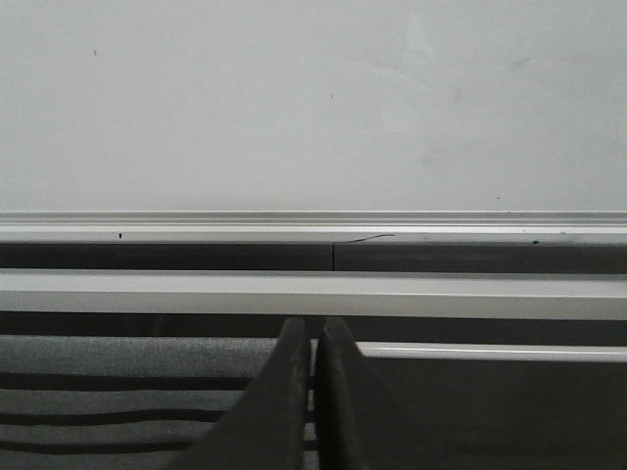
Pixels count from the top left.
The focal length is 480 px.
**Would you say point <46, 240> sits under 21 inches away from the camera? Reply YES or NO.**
YES

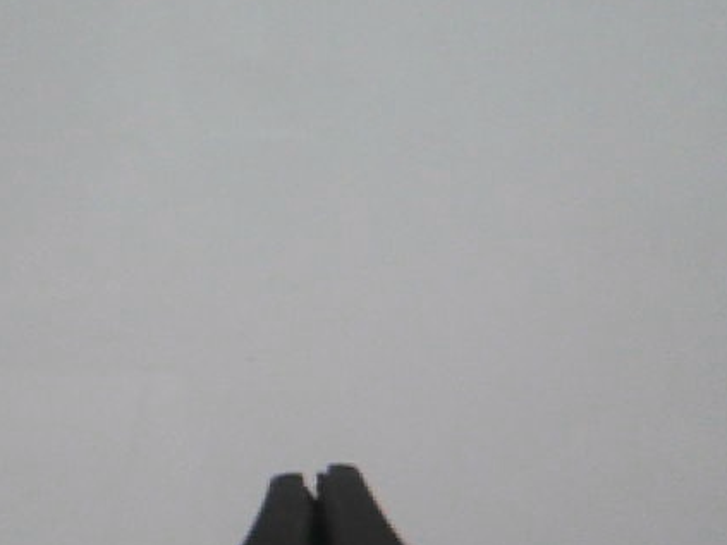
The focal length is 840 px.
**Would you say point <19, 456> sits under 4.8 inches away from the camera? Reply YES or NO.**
NO

